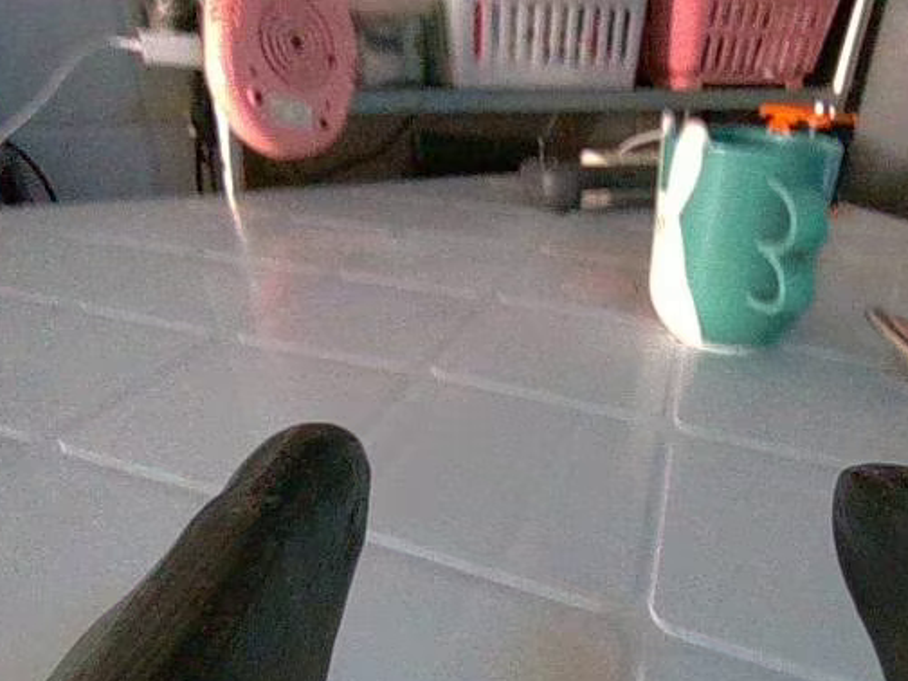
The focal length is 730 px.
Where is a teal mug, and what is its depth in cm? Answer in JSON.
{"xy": [743, 191], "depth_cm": 30.3}
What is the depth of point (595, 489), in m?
0.237
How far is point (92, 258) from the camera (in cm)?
45.1
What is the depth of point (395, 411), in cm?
28.0
